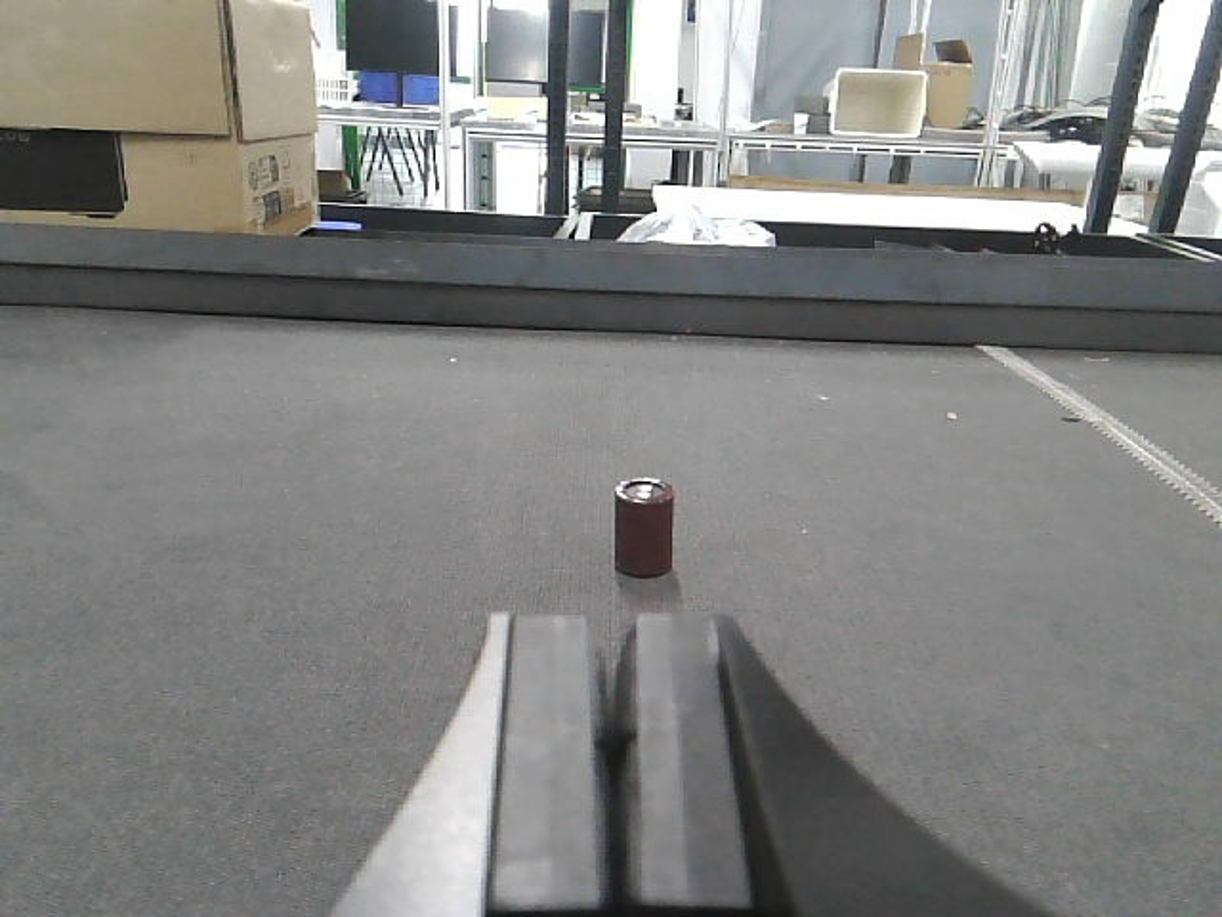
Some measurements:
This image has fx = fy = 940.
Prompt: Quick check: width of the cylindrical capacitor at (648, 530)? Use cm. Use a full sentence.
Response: The real-world width of the cylindrical capacitor at (648, 530) is close to 2.8 centimeters.

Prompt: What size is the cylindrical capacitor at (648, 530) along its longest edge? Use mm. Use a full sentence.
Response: Judging from the image, the cylindrical capacitor at (648, 530) is about 50 millimeters long.

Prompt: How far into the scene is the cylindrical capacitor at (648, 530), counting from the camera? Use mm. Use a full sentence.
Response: The cylindrical capacitor at (648, 530) lies at roughly 457 millimeters from the camera.

